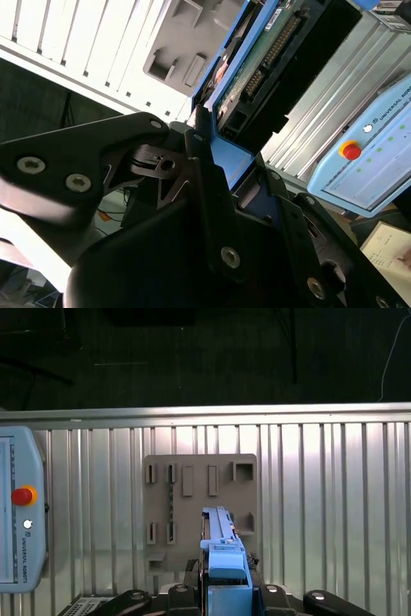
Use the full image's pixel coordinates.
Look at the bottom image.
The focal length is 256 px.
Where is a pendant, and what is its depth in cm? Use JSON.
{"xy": [19, 507], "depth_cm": 43.9}
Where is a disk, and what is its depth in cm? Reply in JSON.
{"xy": [221, 536], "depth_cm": 17.6}
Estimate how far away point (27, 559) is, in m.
0.438
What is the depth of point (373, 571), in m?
0.472
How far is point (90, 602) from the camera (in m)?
0.444
